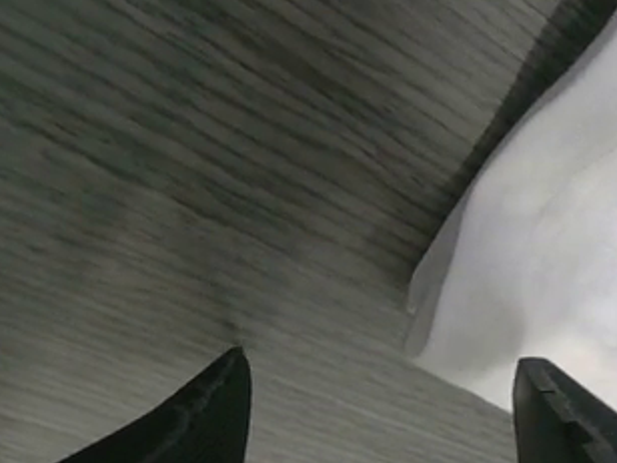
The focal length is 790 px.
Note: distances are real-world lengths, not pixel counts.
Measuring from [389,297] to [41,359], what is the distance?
0.218ft

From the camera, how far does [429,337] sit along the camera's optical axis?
0.526ft

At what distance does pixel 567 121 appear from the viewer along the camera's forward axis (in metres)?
0.139

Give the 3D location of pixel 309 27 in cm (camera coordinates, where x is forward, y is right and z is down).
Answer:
(12.7, 0.0, -3.2)

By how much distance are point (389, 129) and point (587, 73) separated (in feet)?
0.119

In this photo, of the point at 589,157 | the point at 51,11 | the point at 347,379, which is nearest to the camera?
the point at 51,11

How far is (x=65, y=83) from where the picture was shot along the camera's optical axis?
0.128 meters

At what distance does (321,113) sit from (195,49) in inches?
0.89

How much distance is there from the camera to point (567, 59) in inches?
5.28

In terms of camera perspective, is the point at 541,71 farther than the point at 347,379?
No

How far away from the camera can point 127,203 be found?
0.455 feet

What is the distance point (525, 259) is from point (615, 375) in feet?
0.141

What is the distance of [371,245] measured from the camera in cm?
14.8

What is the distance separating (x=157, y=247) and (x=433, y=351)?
0.198 ft

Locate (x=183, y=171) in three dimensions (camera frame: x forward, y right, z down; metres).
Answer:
(0.137, -0.021, -0.010)

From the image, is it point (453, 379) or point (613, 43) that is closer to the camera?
point (613, 43)

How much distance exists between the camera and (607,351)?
16.8 centimetres

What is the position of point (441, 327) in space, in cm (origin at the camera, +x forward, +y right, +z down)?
(15.9, 2.7, 2.0)

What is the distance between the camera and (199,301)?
150mm

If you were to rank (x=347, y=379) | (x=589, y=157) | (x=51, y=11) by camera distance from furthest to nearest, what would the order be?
(x=347, y=379) → (x=589, y=157) → (x=51, y=11)

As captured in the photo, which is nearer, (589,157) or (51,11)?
(51,11)

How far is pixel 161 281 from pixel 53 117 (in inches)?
1.36

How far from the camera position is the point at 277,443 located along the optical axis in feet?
0.559
